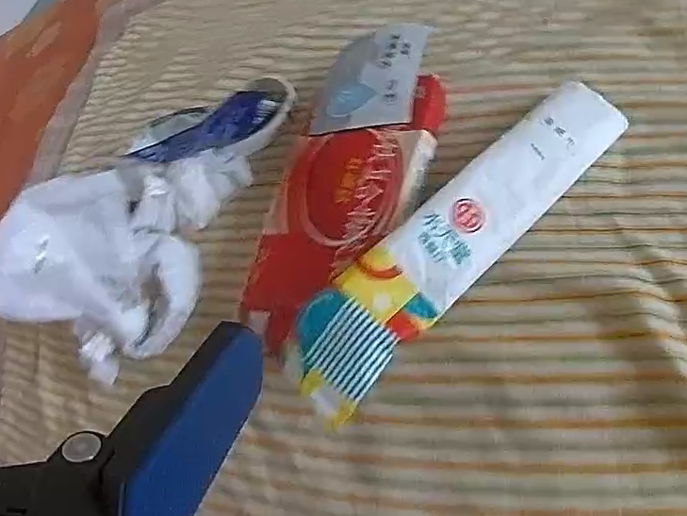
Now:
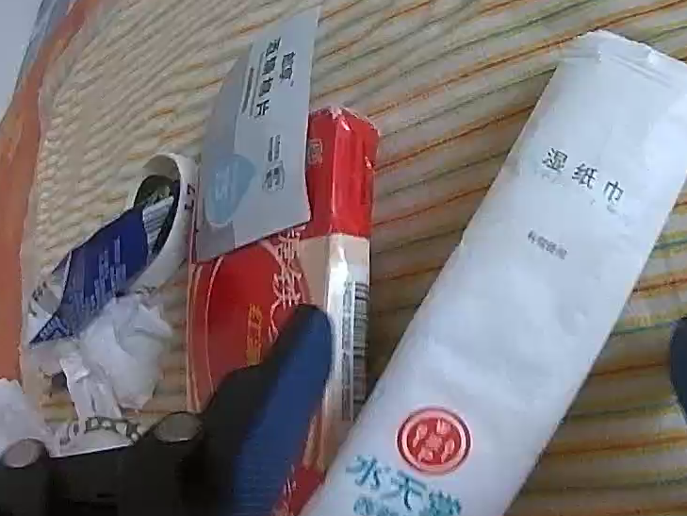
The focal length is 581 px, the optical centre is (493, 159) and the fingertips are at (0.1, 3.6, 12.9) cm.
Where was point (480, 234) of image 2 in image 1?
[509, 137]
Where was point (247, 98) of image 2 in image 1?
[373, 57]
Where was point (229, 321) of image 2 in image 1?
[331, 165]
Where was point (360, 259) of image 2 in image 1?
[431, 147]
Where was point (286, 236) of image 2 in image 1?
[388, 127]
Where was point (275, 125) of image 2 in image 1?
[395, 74]
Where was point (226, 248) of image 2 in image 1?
[338, 129]
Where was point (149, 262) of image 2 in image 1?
[249, 135]
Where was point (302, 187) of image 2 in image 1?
[408, 106]
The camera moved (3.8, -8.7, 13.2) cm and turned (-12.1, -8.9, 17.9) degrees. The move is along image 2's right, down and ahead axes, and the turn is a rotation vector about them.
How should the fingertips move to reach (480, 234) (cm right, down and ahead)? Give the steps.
In image 1: (509, 137)
Lens distortion: small
Without the rotation = (509, 137) rotated by (12.1, 8.9, -17.9) degrees = (574, -7)
Parallax in y = -7 - 234 = -241 px
Pixels from centre = -7 - 159 = -166 px
Depth = (focal length * move down - pixels from centre * move ahead) / parallax = (581 * (-8.7) - (-166) * 13.2) / (-241) = (-5054.7 - (-2191.2)) / (-241) = -2863.5 / (-241) = 11.9 cm
Right of the camera = (x - centre x) * depth / focal length = (480 - 493) * 11.9 / 581 = -0.3 cm
Down from the camera = (y - centre y) * depth / focal length = (234 - 159) * 11.9 / 581 = 1.5 cm
From the fingertips = (right, down, depth) - fingertips = (-0.3, 1.5, 11.9) - (0.1, 3.6, 12.9) = (-0.4, -2.1, -1.0) cm
Between the fingers? no
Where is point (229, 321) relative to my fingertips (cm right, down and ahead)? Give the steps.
In image 1: (331, 165)
Lens distortion: large, but it has little effect on this depth
Without the rotation = (331, 165) rotated by (12.1, 8.9, -17.9) degrees = (413, 79)
Parallax in y = 79 - 321 = -242 px
Pixels from centre = 79 - 159 = -80 px
Depth = (focal length * move down - pixels from centre * move ahead) / parallax = (581 * (-8.7) - (-80) * 13.2) / (-242) = (-5054.7 - (-1056)) / (-242) = -3998.7 / (-242) = 16.5 cm
Right of the camera ≈ -8.3 cm
Down from the camera ≈ 5.1 cm
From the fingertips = (right, down, depth) - fingertips = (-8.3, 5.1, 16.5) - (0.1, 3.6, 12.9) = (-8.4, 1.5, 3.6) cm
Between the fingers? no
